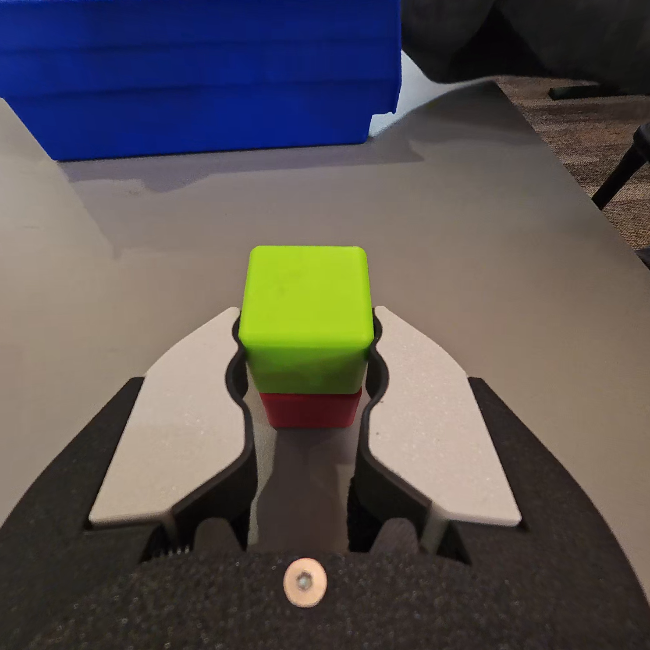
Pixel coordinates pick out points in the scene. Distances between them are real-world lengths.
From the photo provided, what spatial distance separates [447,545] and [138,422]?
6.7 centimetres

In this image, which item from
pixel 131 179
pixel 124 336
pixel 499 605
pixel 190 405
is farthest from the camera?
pixel 131 179

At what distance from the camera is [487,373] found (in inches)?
7.65

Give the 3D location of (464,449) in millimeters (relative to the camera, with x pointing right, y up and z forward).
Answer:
(28, -26, 73)

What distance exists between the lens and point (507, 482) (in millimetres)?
67

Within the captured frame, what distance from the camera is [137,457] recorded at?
0.068 metres

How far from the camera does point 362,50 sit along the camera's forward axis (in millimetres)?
248

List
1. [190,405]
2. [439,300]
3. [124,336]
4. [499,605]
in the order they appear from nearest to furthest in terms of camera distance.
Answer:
[499,605] < [190,405] < [124,336] < [439,300]

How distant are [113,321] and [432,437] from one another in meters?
0.200

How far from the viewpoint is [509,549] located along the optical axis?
0.185 ft

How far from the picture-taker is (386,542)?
5.6 cm

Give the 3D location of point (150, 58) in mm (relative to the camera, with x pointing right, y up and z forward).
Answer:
(-116, 175, 235)

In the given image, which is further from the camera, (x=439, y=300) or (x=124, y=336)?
(x=439, y=300)

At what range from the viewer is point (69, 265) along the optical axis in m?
0.229

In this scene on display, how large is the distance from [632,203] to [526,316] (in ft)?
5.408

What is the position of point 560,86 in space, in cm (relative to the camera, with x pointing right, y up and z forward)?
(120.8, 122.4, 192.6)

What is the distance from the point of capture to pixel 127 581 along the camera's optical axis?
0.153 ft

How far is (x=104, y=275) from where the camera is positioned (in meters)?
0.226

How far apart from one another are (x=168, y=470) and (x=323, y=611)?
38 millimetres

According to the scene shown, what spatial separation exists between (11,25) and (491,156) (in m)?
0.344

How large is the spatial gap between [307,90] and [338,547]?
0.293 metres

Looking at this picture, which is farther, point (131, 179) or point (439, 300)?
point (131, 179)

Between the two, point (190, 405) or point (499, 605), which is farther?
point (190, 405)
